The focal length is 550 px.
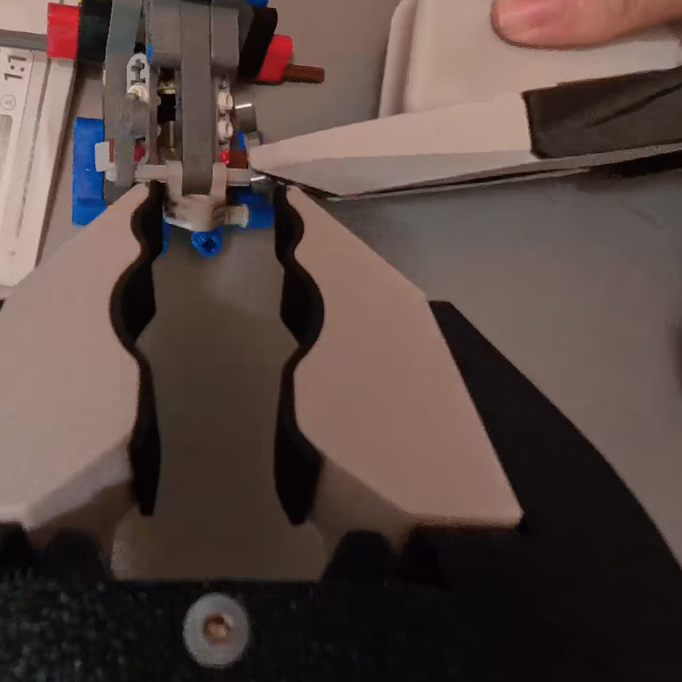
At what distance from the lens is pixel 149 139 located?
13.1 cm

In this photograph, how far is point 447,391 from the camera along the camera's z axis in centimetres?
8.6

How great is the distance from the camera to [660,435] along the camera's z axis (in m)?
0.23

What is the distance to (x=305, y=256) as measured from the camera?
0.352 ft

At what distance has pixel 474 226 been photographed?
0.661 feet

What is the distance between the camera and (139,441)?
0.07 meters

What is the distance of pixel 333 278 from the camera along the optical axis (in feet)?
0.34

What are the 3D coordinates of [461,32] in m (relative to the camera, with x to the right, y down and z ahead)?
(0.028, -0.074, 0.131)

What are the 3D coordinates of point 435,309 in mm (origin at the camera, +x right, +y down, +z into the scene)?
(15, -6, 100)

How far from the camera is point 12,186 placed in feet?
0.47

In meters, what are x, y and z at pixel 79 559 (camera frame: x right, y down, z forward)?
(-0.028, 0.023, 0.058)

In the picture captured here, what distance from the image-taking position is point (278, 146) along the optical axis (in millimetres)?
135
